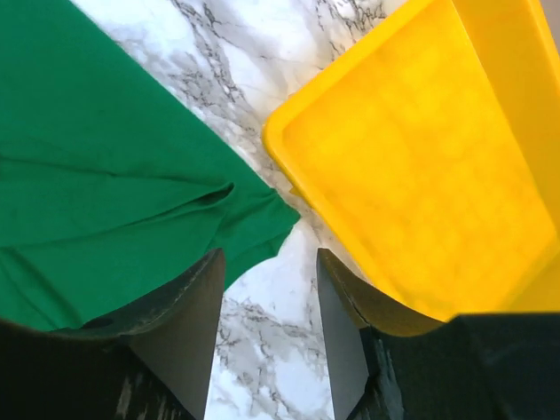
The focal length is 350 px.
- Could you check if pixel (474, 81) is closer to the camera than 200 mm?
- no
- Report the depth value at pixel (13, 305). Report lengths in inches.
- approximately 9.6 in
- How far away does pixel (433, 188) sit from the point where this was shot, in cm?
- approximately 34.1 cm
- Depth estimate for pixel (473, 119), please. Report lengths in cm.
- approximately 34.2 cm
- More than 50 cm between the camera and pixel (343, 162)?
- no
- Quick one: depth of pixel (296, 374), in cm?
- approximately 33.4 cm
